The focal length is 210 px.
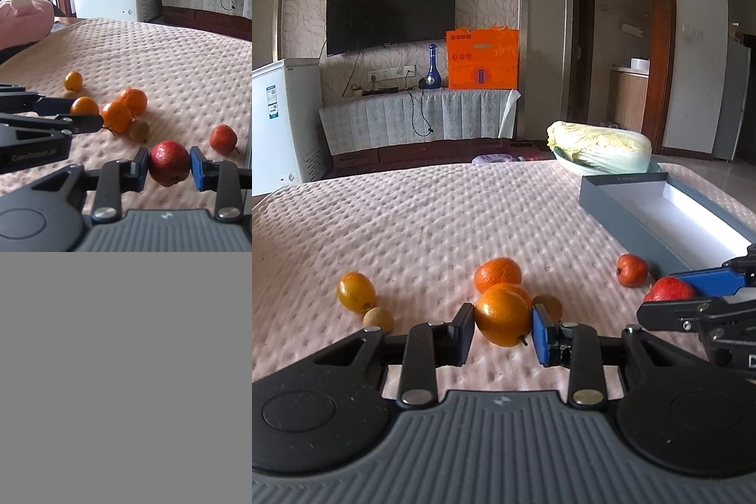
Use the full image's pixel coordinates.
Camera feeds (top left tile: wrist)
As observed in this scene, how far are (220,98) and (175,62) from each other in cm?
12.7

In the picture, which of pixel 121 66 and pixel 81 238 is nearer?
pixel 81 238

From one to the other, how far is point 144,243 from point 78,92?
0.316 metres

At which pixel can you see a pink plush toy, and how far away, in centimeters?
[10,22], 45.2 centimeters

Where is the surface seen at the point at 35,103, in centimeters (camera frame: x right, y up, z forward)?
(-9.2, 2.0, 19.8)

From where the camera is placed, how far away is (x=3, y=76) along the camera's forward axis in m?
0.430

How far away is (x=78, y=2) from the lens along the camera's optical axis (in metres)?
1.958

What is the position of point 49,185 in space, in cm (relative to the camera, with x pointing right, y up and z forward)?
(-3.2, -2.5, 8.2)

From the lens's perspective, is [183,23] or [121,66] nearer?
[121,66]

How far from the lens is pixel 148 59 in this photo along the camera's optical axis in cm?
39.5

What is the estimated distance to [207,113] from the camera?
0.879ft

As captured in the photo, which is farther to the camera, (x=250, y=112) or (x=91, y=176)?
(x=250, y=112)

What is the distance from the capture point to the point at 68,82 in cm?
32.8

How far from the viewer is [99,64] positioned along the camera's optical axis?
40.2 cm

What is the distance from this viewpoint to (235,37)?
1468 millimetres

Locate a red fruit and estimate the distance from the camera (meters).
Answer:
(169, 162), 0.127 meters

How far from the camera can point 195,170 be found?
107mm

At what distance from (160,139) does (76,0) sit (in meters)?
2.239

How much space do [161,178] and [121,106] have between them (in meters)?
0.134
